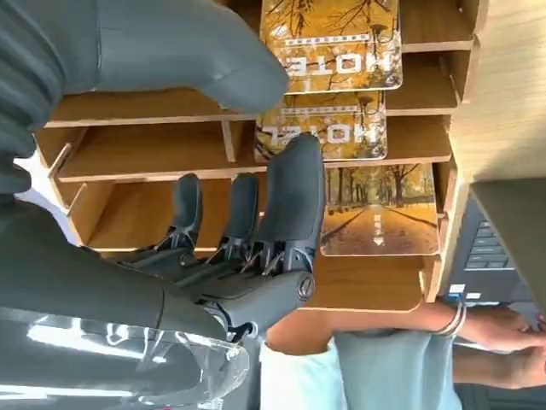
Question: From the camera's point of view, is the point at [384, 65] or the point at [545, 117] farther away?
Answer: point at [545, 117]

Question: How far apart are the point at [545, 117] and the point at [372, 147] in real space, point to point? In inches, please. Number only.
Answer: 7.8

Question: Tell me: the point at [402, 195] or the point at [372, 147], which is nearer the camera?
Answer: point at [372, 147]

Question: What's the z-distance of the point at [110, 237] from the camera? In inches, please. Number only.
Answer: 9.1

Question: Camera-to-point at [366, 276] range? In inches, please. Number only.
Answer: 8.7

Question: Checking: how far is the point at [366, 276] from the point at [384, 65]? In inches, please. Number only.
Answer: 4.9

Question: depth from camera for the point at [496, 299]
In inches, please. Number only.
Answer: 19.2

